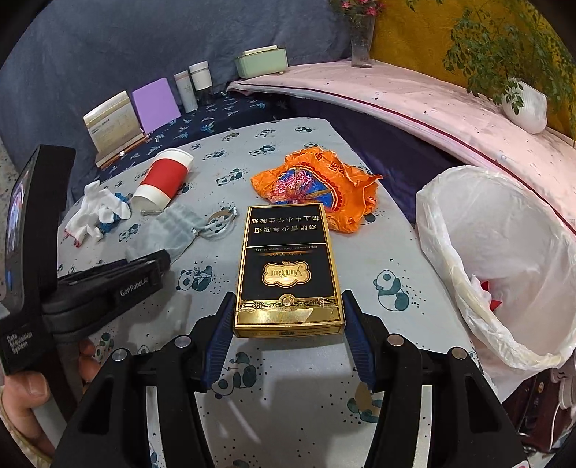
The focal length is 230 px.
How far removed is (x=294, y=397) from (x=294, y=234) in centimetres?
10.1

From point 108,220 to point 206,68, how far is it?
825mm

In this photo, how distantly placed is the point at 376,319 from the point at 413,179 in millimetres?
545

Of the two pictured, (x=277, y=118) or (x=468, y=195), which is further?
(x=277, y=118)

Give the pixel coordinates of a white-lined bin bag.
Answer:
(508, 259)

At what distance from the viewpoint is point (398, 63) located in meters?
0.78

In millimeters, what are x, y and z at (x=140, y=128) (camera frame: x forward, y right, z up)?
(699, -590, 429)

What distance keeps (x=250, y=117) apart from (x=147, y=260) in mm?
661

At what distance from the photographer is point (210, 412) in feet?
0.34

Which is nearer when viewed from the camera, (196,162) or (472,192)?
(472,192)

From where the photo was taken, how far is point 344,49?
2.902 ft

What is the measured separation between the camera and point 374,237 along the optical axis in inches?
6.95

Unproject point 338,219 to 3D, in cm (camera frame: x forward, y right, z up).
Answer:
(18.4, 4.2, 1.2)

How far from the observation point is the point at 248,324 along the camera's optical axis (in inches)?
4.04

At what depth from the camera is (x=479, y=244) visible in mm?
265

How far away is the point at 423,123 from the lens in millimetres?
284

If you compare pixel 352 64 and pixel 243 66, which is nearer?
pixel 243 66

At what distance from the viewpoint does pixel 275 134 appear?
357 mm
